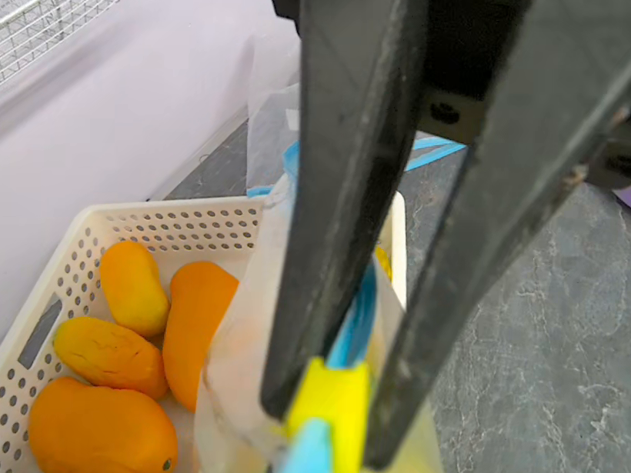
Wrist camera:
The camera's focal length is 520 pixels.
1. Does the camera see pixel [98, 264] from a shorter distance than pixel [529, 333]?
Nope
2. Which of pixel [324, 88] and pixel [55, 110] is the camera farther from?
That's pixel [55, 110].
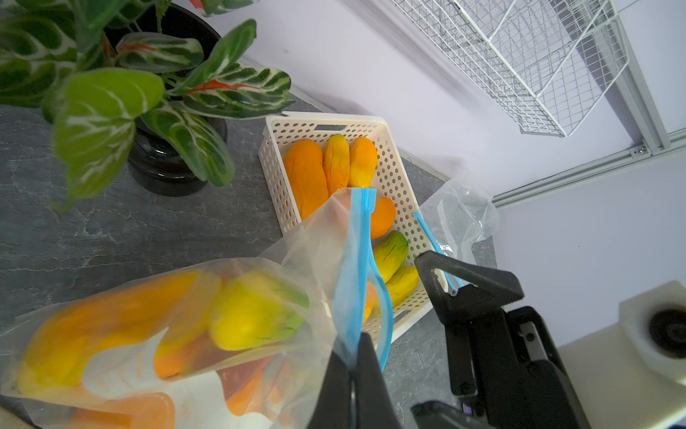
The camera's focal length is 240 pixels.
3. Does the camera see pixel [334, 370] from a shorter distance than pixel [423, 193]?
Yep
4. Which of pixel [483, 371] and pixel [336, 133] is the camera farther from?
That's pixel [336, 133].
